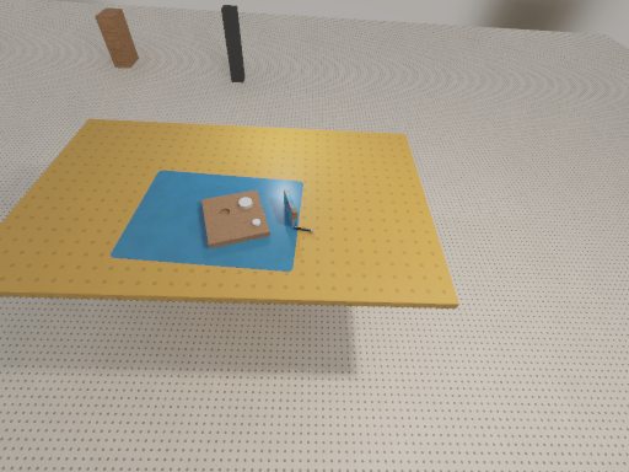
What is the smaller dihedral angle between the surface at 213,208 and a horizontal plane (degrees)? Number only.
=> 1
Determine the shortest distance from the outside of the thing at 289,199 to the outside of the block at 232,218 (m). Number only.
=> 0.079
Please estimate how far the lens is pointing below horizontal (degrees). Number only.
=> 50
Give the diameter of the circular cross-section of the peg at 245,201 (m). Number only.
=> 0.044
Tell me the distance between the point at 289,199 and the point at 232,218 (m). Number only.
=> 0.193
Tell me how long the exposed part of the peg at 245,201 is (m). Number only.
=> 0.012
